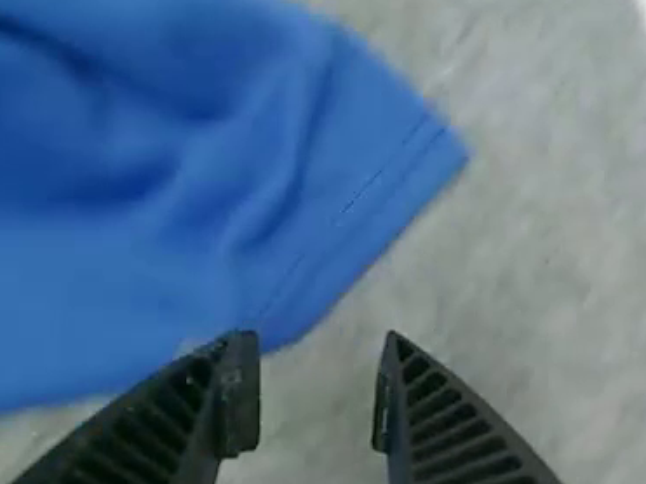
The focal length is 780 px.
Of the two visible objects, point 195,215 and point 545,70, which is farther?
point 545,70

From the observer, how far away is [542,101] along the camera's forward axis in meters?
0.29

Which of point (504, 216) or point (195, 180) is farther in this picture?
point (504, 216)

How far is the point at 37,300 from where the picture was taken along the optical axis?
21.4 cm

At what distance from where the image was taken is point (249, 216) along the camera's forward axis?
237 millimetres

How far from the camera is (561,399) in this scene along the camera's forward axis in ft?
0.92

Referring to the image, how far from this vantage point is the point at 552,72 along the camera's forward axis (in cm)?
29.0

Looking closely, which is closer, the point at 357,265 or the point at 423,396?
the point at 423,396

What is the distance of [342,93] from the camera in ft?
0.83

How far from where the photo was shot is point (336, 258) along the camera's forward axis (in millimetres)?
250

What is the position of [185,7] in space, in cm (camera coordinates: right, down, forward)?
(-3.9, -6.6, 22.0)

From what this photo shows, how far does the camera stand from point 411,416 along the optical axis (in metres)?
0.11

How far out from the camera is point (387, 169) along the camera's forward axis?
0.849 feet

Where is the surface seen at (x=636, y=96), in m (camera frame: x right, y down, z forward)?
(0.121, -0.056, 0.305)

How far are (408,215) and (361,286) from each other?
0.096ft

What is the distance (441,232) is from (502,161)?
0.04 metres

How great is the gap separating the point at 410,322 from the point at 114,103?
0.12 meters

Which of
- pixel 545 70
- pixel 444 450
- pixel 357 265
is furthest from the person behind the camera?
pixel 545 70

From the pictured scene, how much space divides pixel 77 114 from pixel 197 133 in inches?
1.40

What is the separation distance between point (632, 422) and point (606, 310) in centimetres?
4.2

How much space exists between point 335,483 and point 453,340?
6.1 cm

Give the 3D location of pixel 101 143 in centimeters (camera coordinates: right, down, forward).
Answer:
(-6.2, -2.8, 22.0)

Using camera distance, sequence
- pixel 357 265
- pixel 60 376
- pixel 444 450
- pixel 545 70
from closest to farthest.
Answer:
pixel 444 450
pixel 60 376
pixel 357 265
pixel 545 70
